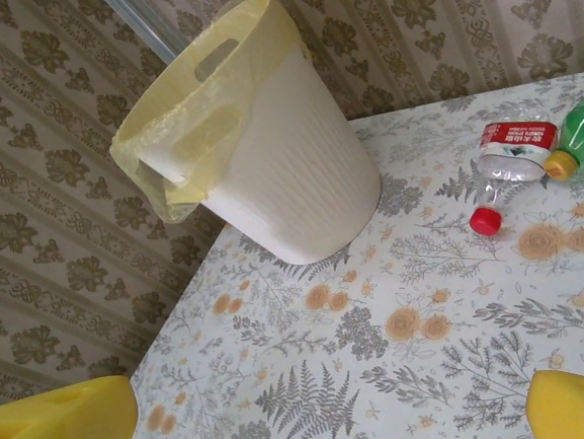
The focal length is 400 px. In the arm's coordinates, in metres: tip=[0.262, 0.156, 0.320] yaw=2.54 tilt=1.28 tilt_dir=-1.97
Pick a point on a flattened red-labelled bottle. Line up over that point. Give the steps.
Flattened red-labelled bottle: at (511, 147)
Going straight down, the gripper lands: below the picture
Offset right in the picture ≈ 0.092 m
Offset up in the picture ≈ 0.358 m
Picture right, in the arm's axes = (cos(yaw), sin(yaw)) = (cos(2.54), sin(2.54)) = (-0.824, 0.566)
Picture up, in the arm's axes = (-sin(yaw), cos(yaw)) = (-0.566, -0.824)
Move = offset right * picture right + offset up * picture up = 0.092 * (-0.824, 0.566) + 0.358 * (-0.566, -0.824) = (-0.278, -0.243) m
Target = tip + move = (0.262, 0.156) + (-0.278, -0.243) = (-0.016, -0.087) m
Distance to move = sqrt((-0.278)^2 + (-0.243)^2) = 0.369 m
Lined up before moving (within 0.02 m)? 0.369 >= 0.02, so no
